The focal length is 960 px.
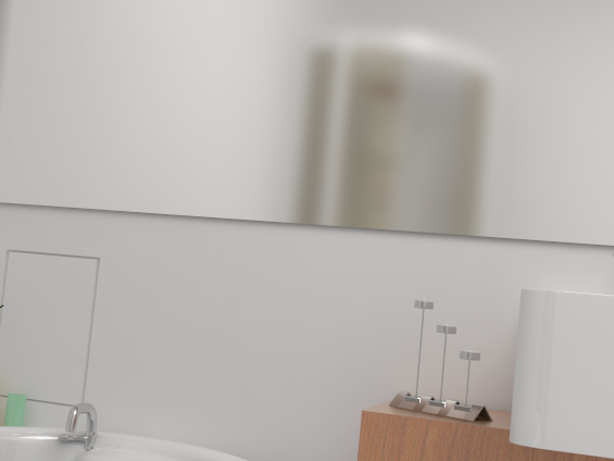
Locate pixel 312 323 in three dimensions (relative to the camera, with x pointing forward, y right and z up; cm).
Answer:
(199, 1, -19)

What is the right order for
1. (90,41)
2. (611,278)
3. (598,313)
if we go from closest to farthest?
(598,313)
(611,278)
(90,41)

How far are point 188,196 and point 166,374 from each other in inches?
15.3

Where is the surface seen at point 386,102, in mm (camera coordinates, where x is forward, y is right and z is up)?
(1996, 162, 263)

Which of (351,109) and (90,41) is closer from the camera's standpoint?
(351,109)

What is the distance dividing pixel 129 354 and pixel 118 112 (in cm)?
54

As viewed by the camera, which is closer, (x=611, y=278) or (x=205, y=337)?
(x=611, y=278)

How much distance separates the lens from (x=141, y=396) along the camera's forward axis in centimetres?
207

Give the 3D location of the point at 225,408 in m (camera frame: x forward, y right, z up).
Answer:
(2.02, -0.17, -0.37)

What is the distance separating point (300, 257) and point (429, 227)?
0.91 feet

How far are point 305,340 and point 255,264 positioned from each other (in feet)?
0.63

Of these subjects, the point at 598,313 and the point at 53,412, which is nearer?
the point at 598,313

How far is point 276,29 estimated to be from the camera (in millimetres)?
2076

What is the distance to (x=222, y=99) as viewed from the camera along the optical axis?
209cm

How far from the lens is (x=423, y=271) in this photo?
195cm

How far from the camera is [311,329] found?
1.99 metres

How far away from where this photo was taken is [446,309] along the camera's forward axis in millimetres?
1929

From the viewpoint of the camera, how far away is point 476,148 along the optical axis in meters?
1.94

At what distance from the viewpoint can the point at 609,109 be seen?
1882 millimetres

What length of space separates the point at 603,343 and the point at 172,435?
1037mm

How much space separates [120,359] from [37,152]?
0.52 m

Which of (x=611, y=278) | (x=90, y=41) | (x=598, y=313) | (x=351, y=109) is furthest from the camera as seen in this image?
(x=90, y=41)

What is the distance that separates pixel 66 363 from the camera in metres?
2.13
